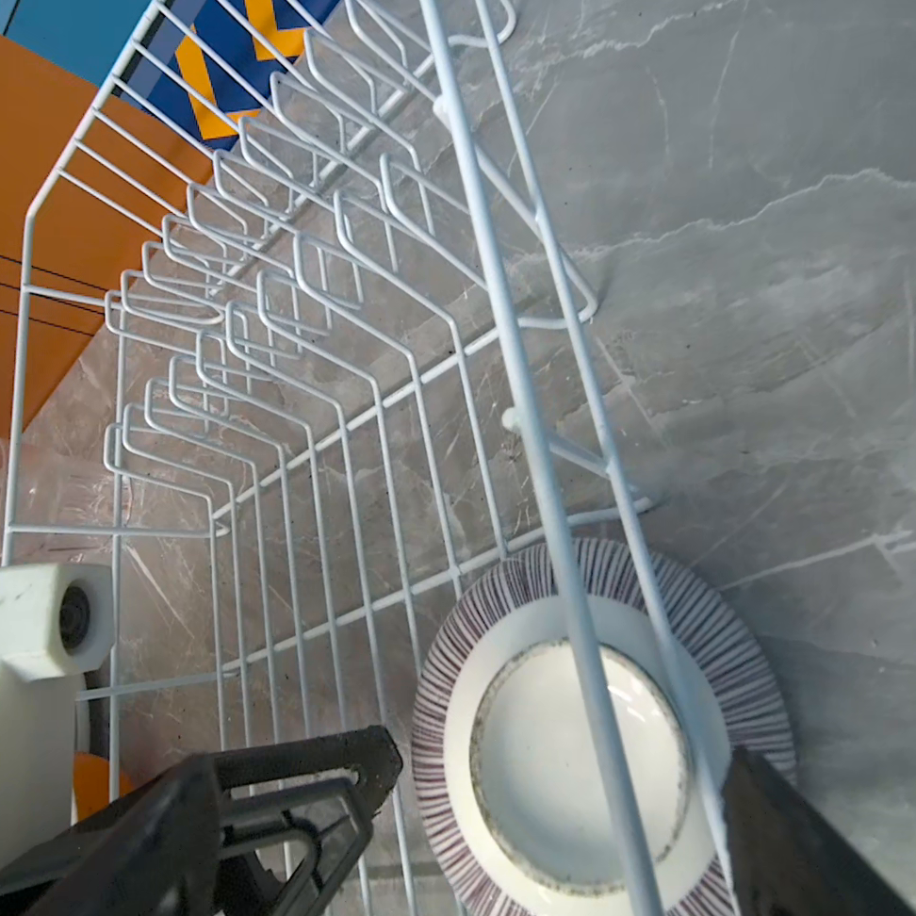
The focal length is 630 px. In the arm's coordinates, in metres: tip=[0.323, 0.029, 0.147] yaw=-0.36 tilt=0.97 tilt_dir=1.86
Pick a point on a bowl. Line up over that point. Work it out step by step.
Bowl: pixel (574, 758)
Going straight down, the gripper lands at: (648, 723)
Error right in the picture ≈ -0.014 m
Error up in the picture ≈ -0.008 m
Picture right, in the arm's axes = (cos(yaw), sin(yaw)) = (cos(-0.36), sin(-0.36)) = (0.936, -0.352)
Picture up, in the arm's axes = (-sin(yaw), cos(yaw)) = (0.352, 0.936)
Move = error right · picture right + error up · picture up = -0.014 · (0.936, -0.352) + (-0.008) · (0.352, 0.936) = (-0.016, -0.003) m
Goal = tip + move = (0.323, 0.029) + (-0.016, -0.003) = (0.307, 0.026) m
Length of the move = √((-0.016)² + (-0.003)²) = 0.016 m
Lined up before moving (within 0.02 m)? 0.016 < 0.02, so yes
